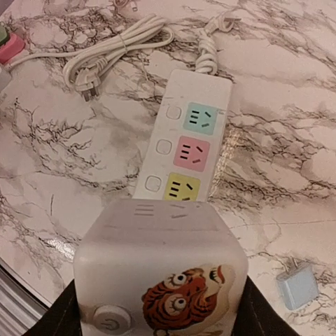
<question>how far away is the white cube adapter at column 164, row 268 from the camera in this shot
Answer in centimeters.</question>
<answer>I'd estimate 6.7 cm.</answer>
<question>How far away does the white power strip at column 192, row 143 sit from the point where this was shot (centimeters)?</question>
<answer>Roughly 26.2 cm from the viewpoint.</answer>
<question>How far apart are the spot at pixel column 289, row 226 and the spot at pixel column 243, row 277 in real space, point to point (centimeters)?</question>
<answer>Looks like 23.3 cm.</answer>
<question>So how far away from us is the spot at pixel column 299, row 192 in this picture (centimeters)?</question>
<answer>Close to 27.0 cm.</answer>
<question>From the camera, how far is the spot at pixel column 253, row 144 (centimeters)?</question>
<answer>It's about 28.6 cm away.</answer>
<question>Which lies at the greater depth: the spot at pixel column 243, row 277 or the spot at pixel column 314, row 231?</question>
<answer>The spot at pixel column 314, row 231, I'd say.</answer>
